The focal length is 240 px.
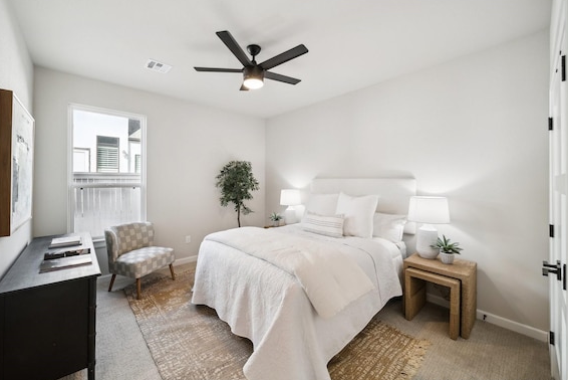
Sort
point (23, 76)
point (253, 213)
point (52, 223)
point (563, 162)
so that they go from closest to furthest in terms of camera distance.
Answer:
point (563, 162) → point (23, 76) → point (52, 223) → point (253, 213)

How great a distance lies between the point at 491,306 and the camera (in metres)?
2.48

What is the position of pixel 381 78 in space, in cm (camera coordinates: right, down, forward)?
(126, -143, 314)

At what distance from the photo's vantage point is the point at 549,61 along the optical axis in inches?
82.8

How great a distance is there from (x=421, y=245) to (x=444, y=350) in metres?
0.89

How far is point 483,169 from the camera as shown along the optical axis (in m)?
2.47

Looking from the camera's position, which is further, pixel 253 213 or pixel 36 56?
pixel 253 213

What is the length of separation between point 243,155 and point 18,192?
3.28 metres

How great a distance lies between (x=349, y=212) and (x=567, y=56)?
2.28 meters

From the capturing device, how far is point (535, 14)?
1.96 metres

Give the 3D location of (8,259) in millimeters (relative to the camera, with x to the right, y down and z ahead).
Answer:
(-2003, 504, 1727)

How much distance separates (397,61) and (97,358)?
392 cm

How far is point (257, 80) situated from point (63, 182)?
275 centimetres

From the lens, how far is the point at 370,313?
2.16 meters

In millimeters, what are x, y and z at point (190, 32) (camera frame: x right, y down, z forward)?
(-840, -1407, 2116)

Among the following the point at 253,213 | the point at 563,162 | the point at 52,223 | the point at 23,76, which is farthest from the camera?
the point at 253,213

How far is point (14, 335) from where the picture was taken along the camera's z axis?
54.1 inches

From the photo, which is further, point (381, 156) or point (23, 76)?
point (381, 156)

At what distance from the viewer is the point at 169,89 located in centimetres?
347

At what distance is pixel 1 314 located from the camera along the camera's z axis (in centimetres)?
133

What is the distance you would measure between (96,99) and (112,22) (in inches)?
62.8

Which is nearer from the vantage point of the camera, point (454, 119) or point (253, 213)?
point (454, 119)

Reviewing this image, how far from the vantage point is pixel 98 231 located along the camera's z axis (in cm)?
329
